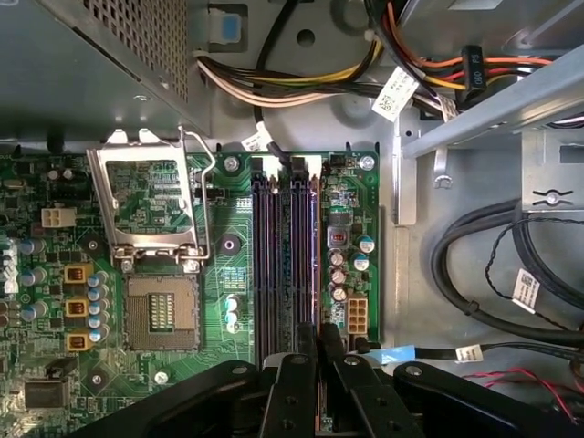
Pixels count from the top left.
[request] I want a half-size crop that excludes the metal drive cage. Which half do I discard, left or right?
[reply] Right
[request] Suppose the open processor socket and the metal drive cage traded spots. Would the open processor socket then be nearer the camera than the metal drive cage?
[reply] Yes
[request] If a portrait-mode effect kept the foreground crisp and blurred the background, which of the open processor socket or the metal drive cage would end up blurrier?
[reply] The open processor socket
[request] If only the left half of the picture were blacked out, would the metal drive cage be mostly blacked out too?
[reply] No
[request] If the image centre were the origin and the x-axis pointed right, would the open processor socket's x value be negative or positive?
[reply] Negative
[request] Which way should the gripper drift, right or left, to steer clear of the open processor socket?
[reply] Right
